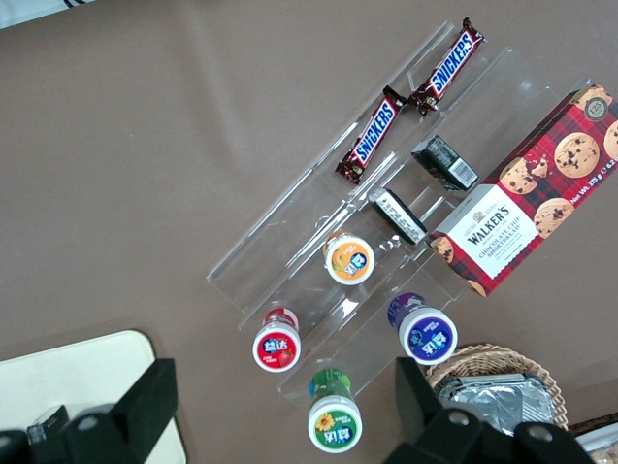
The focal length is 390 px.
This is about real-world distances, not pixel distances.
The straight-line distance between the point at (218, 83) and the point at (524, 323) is 0.57 m.
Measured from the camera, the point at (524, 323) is 0.58 m away.
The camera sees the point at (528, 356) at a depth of 0.59 m.
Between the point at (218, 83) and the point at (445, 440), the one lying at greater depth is the point at (218, 83).
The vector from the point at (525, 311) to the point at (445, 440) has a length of 0.57 m.
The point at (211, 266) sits 0.57 m from the camera.
